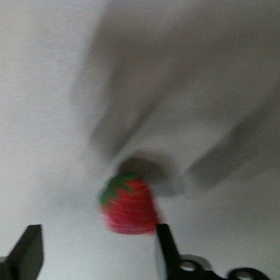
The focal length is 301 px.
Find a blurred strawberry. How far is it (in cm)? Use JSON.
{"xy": [131, 206], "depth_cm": 15.7}
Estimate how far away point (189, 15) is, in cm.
11.6
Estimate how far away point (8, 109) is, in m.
0.17
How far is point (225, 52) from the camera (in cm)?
12.0
